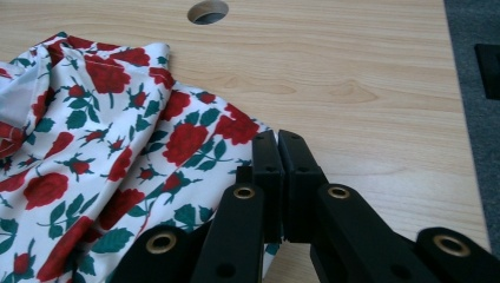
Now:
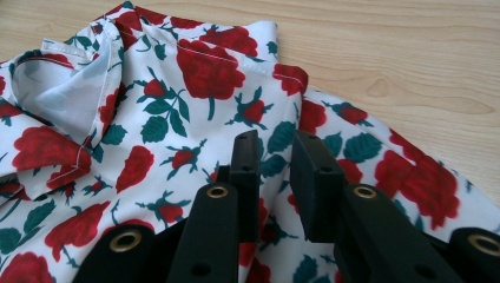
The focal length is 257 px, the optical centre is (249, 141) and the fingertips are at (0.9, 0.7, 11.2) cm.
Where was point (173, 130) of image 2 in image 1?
[90, 119]
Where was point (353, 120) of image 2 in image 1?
[207, 101]
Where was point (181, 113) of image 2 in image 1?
[94, 106]
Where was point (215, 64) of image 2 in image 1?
[108, 69]
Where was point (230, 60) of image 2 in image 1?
[118, 66]
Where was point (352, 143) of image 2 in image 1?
[204, 115]
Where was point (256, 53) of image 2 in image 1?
[148, 64]
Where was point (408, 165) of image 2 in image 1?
[230, 121]
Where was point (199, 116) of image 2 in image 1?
[105, 106]
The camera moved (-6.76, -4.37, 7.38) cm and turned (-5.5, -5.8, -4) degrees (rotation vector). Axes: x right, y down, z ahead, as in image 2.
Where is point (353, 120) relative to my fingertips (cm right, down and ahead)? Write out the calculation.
Match in image 1: (207, 101)
Lens distortion: small
With the camera's turn undone = (207, 101) rotated by (5.5, 5.8, 4) degrees = (237, 74)
Disparity in x = 237 - 353 = -116 px
Pixels from centre = 237 - 249 = -12 px
Depth = (focal length * move right - pixels from centre * move ahead) / disparity = (257 * (-6.76) - (-12) * 7.38) / (-116) = (-1737.32 - (-88.56)) / (-116) = -1648.76 / (-116) = 14.2 cm
Right of the camera = (x - centre x) * depth / focal length = (353 - 249) * 14.2 / 257 = 5.7 cm
Down from the camera = (y - centre y) * depth / focal length = (120 - 141) * 14.2 / 257 = -1.2 cm
Offset = (right, down, depth) - fingertips = (5.7, -1.2, 14.2) - (0.9, 0.7, 11.2) = (4.8, -1.9, 3.0) cm
Would the fingertips close on that exact spot? no
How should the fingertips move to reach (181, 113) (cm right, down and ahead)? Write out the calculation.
Match in image 1: (94, 106)
Lens distortion: small
With the camera's turn undone = (94, 106) rotated by (5.5, 5.8, 4) degrees = (128, 73)
Disparity in x = 128 - 181 = -53 px
Pixels from centre = 128 - 249 = -121 px
Depth = (focal length * move right - pixels from centre * move ahead) / disparity = (257 * (-6.76) - (-121) * 7.38) / (-53) = (-1737.32 - (-892.98)) / (-53) = -844.34 / (-53) = 15.9 cm
Right of the camera = (x - centre x) * depth / focal length = (181 - 249) * 15.9 / 257 = -4.2 cm
Down from the camera = (y - centre y) * depth / focal length = (113 - 141) * 15.9 / 257 = -1.7 cm
Offset = (right, down, depth) - fingertips = (-4.2, -1.7, 15.9) - (0.9, 0.7, 11.2) = (-5.1, -2.4, 4.7) cm
Would the fingertips close on that exact spot? no
